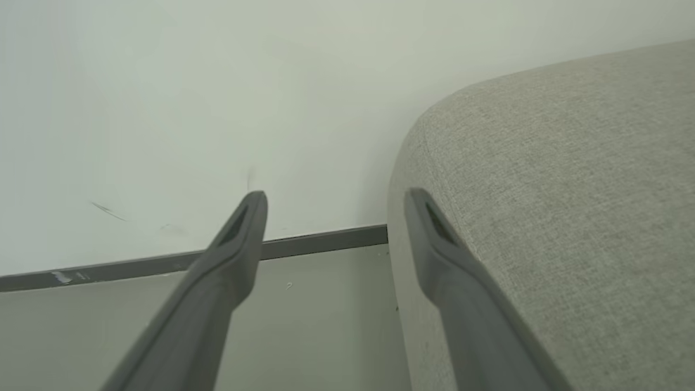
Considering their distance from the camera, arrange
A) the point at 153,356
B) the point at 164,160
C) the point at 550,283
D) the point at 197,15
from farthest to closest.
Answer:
the point at 164,160 → the point at 197,15 → the point at 550,283 → the point at 153,356

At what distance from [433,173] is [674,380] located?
0.526 feet

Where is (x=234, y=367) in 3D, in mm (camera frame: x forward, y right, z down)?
(492, -162, 247)

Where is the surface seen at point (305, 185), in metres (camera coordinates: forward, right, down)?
(0.514, -0.062, -0.016)

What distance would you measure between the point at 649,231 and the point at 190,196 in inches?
20.32

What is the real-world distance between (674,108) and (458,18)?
22.0 cm

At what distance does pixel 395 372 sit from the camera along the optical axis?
0.459m

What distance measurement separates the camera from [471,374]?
68mm

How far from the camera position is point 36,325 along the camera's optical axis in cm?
59.1

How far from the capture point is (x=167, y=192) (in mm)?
508

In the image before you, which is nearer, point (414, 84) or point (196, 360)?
point (196, 360)

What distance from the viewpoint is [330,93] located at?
0.413m

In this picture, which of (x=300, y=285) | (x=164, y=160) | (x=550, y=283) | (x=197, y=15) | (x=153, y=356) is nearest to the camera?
(x=153, y=356)

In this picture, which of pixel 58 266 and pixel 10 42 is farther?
pixel 58 266

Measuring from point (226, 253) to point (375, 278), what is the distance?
506 millimetres

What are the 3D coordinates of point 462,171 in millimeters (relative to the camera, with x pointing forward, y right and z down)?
(225, 72, -15)

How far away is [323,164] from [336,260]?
0.197m

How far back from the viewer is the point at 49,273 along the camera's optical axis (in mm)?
636

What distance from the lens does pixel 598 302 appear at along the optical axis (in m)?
0.141

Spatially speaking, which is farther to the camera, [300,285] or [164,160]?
[300,285]

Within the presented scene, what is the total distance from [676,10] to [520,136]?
0.308 metres

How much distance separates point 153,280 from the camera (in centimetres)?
63.3

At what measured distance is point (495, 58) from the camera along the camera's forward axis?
1.289ft
